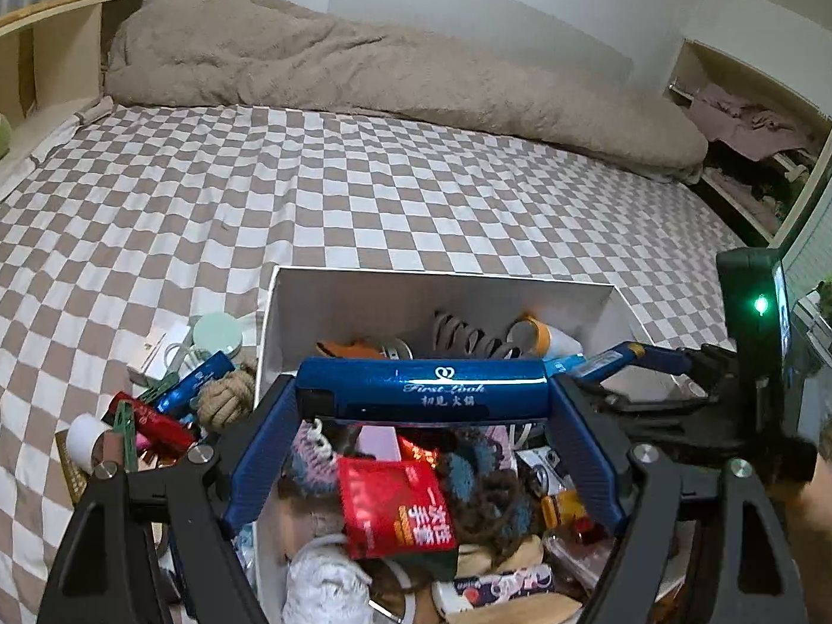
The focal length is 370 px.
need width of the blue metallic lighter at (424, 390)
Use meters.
The blue metallic lighter at (424, 390): about 0.019 meters.
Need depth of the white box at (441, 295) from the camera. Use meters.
Somewhere near 0.284 meters.
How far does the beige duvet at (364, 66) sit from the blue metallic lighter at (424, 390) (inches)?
Close to 34.3 inches.
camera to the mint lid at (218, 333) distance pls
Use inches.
Somewhere near 11.9 inches.
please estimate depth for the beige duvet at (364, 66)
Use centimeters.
I'd say 76.3 centimeters.
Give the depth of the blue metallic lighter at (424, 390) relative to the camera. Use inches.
Its depth is about 4.0 inches.
